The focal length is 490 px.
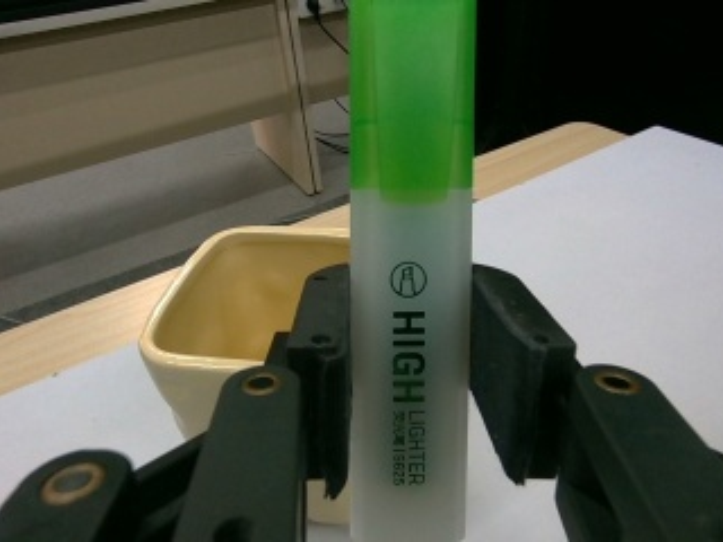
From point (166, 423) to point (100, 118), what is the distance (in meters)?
1.417

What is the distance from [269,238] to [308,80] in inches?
64.19

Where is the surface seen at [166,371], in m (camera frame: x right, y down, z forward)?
(-0.065, 0.034, 0.164)

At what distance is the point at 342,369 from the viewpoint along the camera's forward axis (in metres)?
0.074

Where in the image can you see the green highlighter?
(410, 281)

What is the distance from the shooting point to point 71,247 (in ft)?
5.788

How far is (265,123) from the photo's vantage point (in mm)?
2076

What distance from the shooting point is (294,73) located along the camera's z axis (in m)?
1.644

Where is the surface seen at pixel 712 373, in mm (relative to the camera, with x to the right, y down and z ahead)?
(208, 61, 284)

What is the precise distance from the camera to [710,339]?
30.4cm

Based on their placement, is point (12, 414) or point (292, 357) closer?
point (292, 357)

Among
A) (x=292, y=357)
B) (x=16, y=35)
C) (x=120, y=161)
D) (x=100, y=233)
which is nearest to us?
(x=292, y=357)

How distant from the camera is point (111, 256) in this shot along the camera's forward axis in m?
1.696

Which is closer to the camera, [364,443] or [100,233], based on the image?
[364,443]

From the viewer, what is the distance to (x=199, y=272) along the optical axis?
0.677 ft

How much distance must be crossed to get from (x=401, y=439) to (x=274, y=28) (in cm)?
168.0

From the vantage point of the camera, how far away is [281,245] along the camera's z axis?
0.221 meters

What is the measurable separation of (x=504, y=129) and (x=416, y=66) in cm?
147.1
